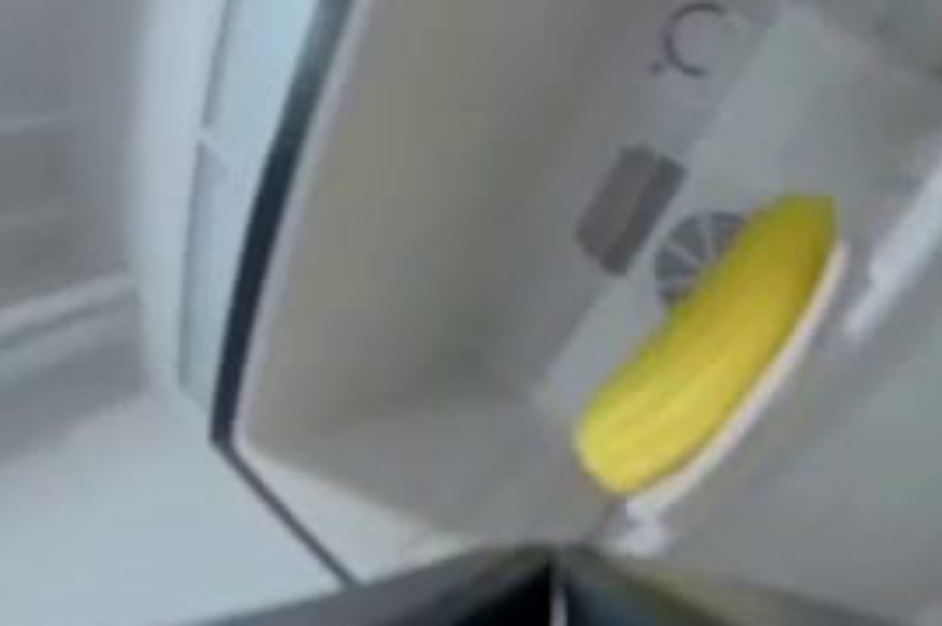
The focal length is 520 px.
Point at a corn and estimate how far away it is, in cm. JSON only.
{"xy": [712, 340], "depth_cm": 18.8}
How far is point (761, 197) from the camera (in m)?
0.304
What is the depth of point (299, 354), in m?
0.245
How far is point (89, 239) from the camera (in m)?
1.834
